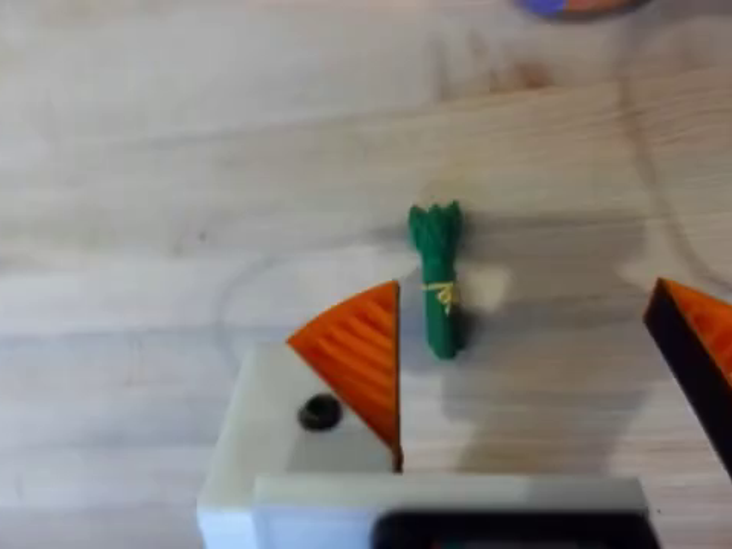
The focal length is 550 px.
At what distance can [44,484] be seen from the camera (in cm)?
43.4

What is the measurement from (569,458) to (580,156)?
19.6cm

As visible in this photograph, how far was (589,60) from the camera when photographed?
352 millimetres

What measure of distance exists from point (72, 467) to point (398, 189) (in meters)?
0.323

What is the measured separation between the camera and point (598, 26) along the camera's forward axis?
1.152ft

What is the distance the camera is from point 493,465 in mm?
367

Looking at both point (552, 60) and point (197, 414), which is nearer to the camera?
point (552, 60)

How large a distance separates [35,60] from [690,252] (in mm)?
483

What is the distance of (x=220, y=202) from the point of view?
0.401 meters

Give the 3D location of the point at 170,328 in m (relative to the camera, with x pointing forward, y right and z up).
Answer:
(0.409, -0.142, -0.039)

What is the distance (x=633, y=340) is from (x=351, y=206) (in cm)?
20.4

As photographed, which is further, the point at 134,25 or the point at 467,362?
the point at 134,25

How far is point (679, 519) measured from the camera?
13.60 inches

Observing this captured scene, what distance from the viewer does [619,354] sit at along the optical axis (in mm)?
350

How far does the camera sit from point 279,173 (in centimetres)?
39.2

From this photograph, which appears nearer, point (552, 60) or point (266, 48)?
point (552, 60)

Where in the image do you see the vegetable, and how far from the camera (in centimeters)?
(436, 279), 35.0 centimeters

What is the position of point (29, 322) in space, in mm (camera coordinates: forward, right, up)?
(432, -255, -37)
